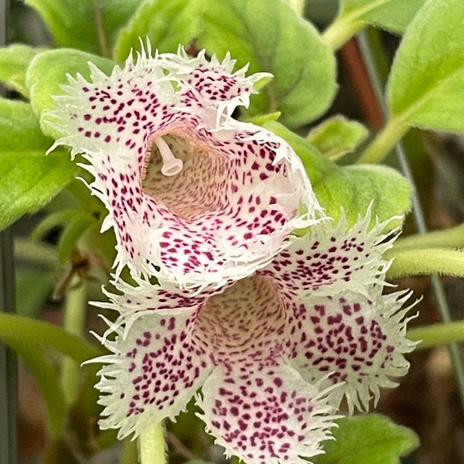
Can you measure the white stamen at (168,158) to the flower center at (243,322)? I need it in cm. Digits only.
1.8
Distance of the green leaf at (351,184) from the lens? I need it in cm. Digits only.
11.2
